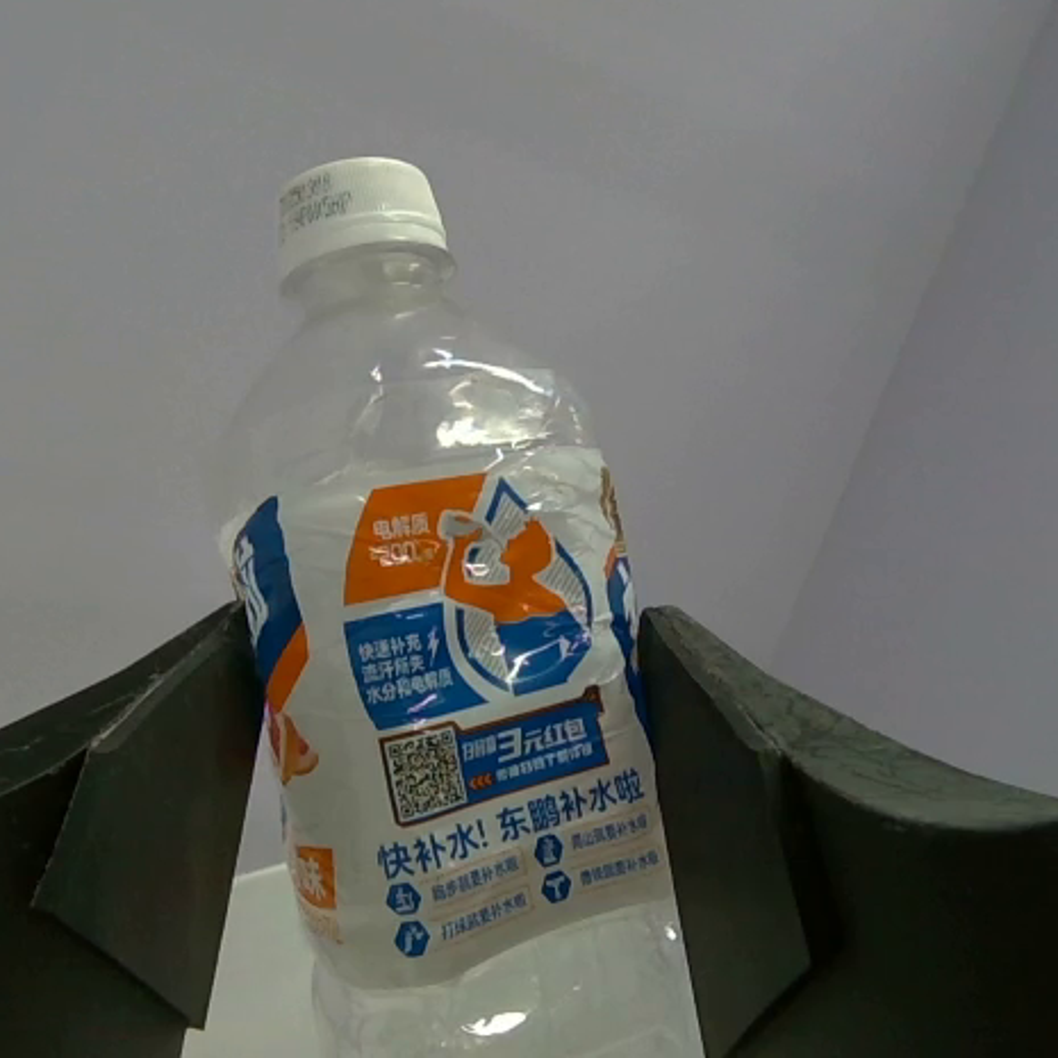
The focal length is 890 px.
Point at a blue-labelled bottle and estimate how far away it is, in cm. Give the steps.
Location: (463, 720)
Edge pixels: (257, 664), (631, 586)
Size in the image = √((631 − 257)² + (664 − 586)²) = 382 px
Physical size ≈ 5.6 cm
Depth = focal length × physical size / size in the image = 890 × 5.6 / 382 = 13.0 cm
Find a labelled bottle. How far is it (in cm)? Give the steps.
Location: (463, 651)
Edge pixels: (259, 664), (630, 586)
Size in the image = √((630 − 259)² + (664 − 586)²) = 379 px
Physical size ≈ 5.6 cm
Depth = focal length × physical size / size in the image = 890 × 5.6 / 379 = 13.2 cm
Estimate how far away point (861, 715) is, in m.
0.556
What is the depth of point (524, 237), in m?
0.440
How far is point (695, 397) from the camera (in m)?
0.521
